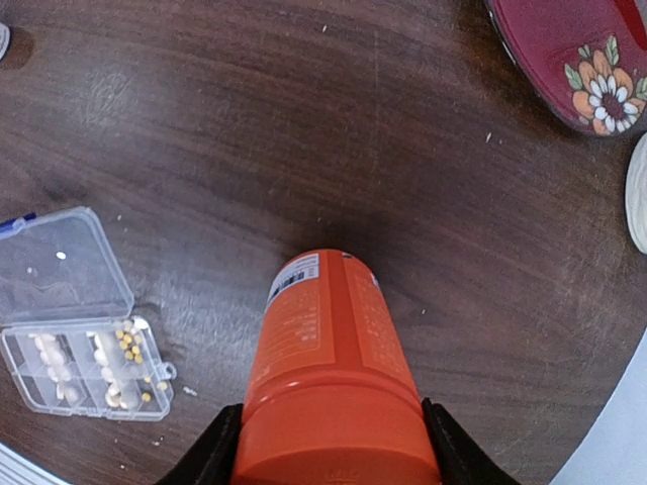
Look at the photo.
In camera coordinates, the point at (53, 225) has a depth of 15.1 centimeters.
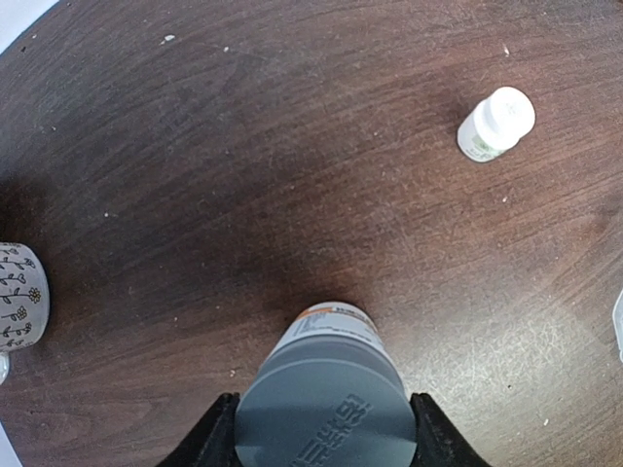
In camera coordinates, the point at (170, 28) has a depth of 20.1 centimeters.
